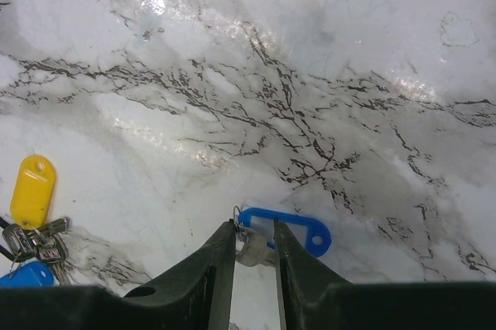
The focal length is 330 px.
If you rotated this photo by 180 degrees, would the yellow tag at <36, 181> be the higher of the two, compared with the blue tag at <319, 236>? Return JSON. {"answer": "no"}
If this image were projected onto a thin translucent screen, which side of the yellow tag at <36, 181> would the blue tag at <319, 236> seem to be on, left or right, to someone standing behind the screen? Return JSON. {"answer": "left"}
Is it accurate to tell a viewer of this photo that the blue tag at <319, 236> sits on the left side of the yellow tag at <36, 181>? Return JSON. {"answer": "no"}
